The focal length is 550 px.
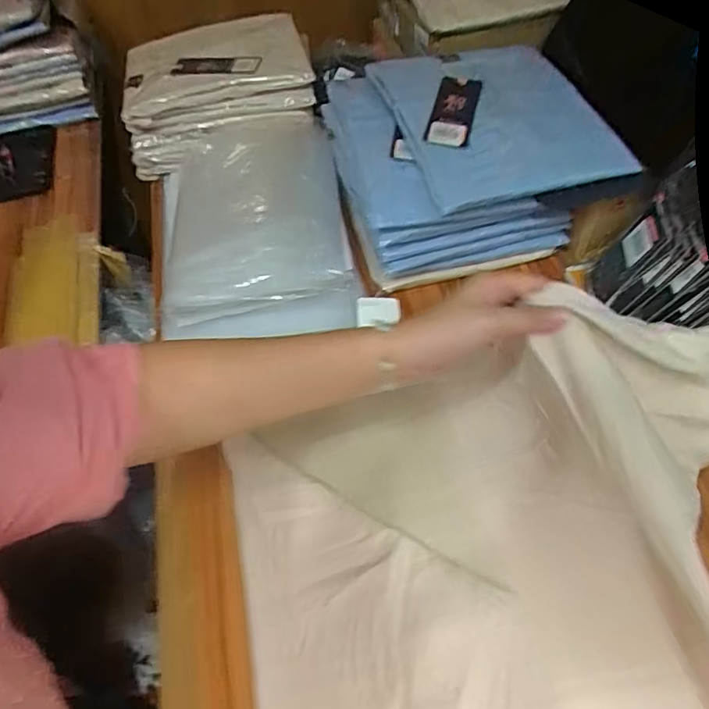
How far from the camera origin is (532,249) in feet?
2.07

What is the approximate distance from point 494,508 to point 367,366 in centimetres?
17.8

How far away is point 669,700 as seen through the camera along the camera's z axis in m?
0.36

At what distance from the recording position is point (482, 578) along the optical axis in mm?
425

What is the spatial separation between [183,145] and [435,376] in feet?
1.64

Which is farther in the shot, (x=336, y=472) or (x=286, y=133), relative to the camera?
(x=286, y=133)

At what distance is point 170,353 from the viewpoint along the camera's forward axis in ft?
1.16

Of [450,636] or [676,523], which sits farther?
[450,636]

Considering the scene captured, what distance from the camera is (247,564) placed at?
0.45m

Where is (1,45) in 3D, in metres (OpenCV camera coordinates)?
(-0.516, -0.452, 0.808)

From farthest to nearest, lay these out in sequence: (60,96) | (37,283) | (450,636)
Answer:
1. (60,96)
2. (37,283)
3. (450,636)

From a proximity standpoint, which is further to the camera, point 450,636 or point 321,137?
point 321,137

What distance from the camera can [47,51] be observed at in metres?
0.82

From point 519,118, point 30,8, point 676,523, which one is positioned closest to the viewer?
point 676,523

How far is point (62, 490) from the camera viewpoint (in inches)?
11.67

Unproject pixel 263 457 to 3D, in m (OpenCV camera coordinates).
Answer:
(-0.085, 0.096, 0.514)

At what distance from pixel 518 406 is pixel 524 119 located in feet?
1.04

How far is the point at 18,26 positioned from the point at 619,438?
37.03 inches

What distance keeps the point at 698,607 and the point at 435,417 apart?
0.856 feet

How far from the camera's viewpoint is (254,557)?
1.494 ft

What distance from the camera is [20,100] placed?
863mm

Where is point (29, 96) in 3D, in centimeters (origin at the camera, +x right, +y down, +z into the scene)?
(-50.7, -40.3, 86.0)

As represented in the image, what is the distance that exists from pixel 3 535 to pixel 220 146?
633 millimetres
